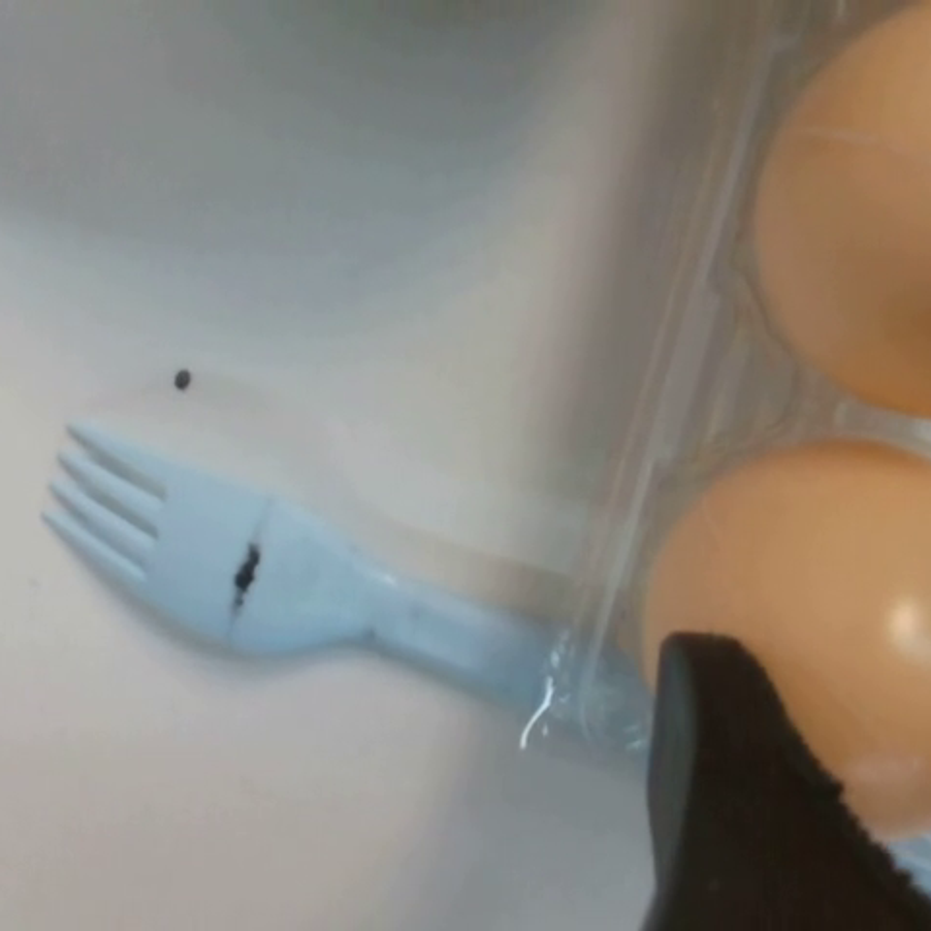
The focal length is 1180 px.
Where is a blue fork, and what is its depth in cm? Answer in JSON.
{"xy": [233, 563], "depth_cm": 18.4}
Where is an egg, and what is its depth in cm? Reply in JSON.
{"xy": [875, 580], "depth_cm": 11.5}
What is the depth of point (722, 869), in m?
0.071
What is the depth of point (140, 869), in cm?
21.4
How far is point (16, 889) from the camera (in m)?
0.221
